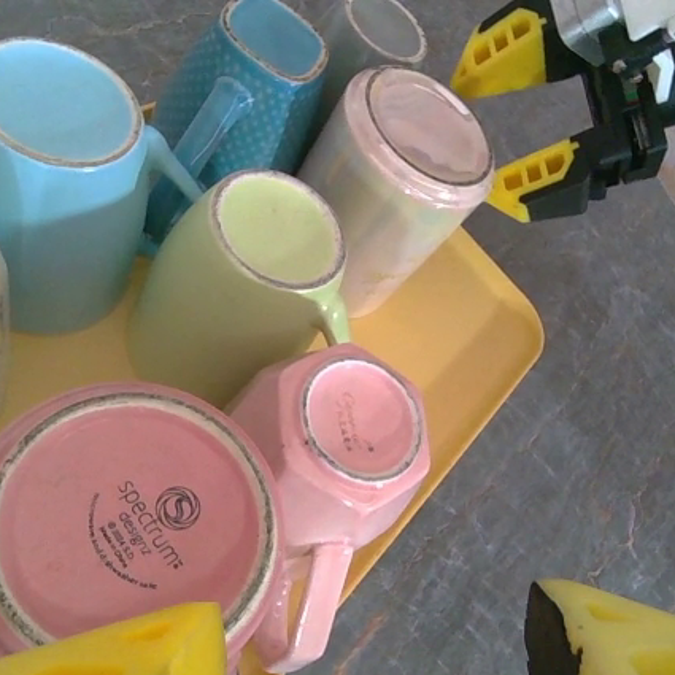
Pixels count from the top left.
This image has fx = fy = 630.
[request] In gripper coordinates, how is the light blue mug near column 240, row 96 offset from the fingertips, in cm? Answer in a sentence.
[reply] The three-part move needed to put the fingertips on the light blue mug near column 240, row 96 is 6.2 centimetres to the left, 6.6 centimetres up and 24.0 centimetres forward.
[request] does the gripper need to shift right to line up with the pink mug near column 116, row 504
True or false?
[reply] false
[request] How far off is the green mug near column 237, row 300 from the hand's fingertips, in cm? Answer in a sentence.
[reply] The Euclidean distance from the gripper fingertips to the green mug near column 237, row 300 is 16.6 centimetres.
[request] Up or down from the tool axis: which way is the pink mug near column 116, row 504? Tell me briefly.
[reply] The gripper should go down.
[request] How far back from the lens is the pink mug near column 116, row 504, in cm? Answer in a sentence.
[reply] From the lens, the pink mug near column 116, row 504 is about 16.5 centimetres away.
